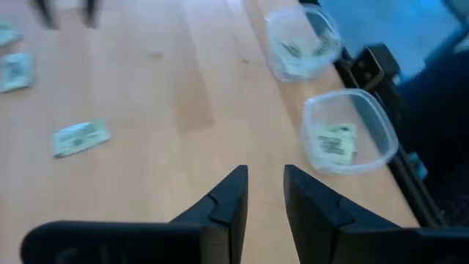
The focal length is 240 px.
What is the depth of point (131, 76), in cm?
31.5
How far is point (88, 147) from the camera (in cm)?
27.4
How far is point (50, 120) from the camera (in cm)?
28.4
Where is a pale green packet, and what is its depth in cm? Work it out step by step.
Position in the image: (83, 135)
Endpoints: (53, 146), (106, 128)
Apparent span = √((106 − 53)² + (146 − 128)²) = 56 px
Physical span ≈ 6.1 cm
Depth = focal length × physical span ÷ apparent span = 240 × 6.1 ÷ 56 = 26.1 cm
